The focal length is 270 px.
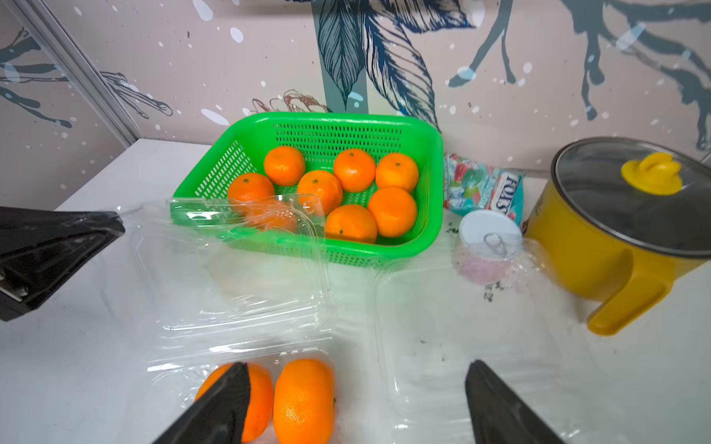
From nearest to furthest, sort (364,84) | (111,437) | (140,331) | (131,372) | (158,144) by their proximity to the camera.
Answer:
(111,437) → (131,372) → (140,331) → (364,84) → (158,144)

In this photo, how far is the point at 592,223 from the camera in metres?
0.265

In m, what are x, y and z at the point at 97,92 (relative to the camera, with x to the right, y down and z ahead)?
(-0.596, -0.280, 0.619)

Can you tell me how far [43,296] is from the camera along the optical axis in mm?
198

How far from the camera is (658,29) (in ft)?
1.113

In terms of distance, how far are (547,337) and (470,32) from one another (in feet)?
1.332

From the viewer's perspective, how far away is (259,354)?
1.100ft

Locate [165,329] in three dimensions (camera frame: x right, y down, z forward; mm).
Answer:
(-261, 139, 366)

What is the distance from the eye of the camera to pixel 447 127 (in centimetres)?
50.4

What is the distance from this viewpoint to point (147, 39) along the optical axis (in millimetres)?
525

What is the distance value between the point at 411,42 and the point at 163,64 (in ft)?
1.667

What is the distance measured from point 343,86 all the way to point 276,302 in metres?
0.377

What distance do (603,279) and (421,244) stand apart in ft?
0.666

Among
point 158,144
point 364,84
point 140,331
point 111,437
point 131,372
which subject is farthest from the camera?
point 158,144

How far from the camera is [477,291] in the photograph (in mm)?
359

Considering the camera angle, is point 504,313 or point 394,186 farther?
point 394,186

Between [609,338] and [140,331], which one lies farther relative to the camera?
[140,331]

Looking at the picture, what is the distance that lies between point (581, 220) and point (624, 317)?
9.9 centimetres

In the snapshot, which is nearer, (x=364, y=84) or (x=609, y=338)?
(x=609, y=338)

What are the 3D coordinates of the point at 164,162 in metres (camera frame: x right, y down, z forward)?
(-0.434, -0.127, 0.608)

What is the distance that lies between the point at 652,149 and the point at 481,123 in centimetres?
22.9

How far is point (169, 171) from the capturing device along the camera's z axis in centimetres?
58.4

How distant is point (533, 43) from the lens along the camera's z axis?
384 mm
